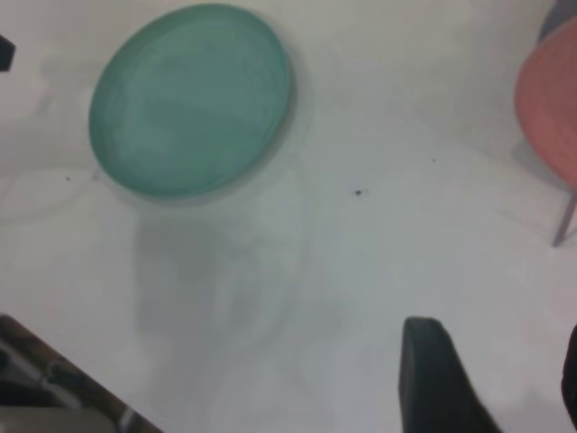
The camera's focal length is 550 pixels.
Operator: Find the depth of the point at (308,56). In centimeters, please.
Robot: Somewhere near 52.4cm.
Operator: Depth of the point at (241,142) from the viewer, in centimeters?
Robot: Somewhere near 50.8cm.
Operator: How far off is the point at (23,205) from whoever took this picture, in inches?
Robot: About 22.2in.
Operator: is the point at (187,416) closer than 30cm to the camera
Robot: no
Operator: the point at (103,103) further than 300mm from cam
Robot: yes
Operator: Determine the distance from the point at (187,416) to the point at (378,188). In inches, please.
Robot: Around 9.5in.
